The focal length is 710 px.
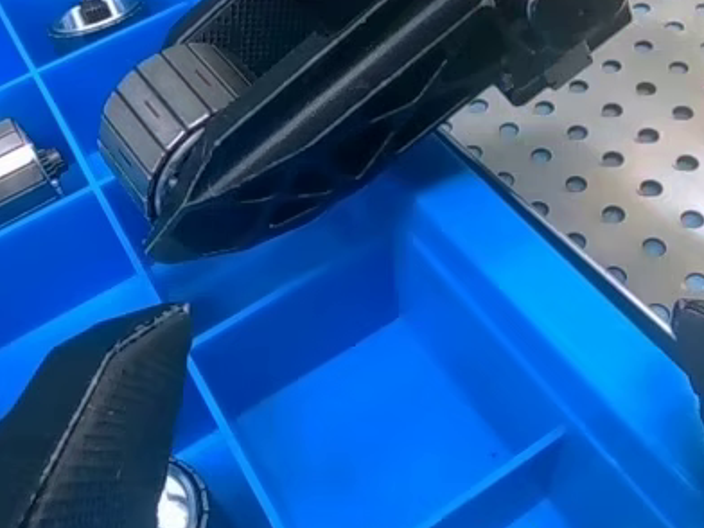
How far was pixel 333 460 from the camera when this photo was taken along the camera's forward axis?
0.509 ft

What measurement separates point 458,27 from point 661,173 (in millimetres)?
134

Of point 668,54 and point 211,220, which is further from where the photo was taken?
point 668,54

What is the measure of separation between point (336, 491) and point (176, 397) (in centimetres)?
6.4

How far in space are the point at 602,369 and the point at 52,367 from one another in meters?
0.079

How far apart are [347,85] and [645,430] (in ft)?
0.228

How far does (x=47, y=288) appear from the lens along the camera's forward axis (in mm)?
174

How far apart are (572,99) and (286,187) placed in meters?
0.157

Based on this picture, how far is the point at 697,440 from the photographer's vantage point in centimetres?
10.2

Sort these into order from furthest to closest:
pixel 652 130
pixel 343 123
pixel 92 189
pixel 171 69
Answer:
pixel 652 130 → pixel 92 189 → pixel 171 69 → pixel 343 123

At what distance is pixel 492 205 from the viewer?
0.135m

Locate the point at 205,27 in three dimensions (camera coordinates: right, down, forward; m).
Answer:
(-0.030, -0.049, 0.148)

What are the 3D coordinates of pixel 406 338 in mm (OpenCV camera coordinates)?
(14, 18, 175)

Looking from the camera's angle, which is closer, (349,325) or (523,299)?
(523,299)

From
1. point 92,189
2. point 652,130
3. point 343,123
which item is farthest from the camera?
point 652,130

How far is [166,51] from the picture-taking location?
0.472 feet

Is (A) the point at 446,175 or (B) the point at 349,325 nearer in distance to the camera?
(A) the point at 446,175

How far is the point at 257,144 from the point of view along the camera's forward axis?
4.60 inches

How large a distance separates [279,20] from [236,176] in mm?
48

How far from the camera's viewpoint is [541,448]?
124 millimetres

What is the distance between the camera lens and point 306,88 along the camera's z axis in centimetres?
11.5

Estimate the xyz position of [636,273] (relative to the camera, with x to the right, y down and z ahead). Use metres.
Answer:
(0.080, 0.003, 0.199)

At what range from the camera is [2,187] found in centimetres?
18.3
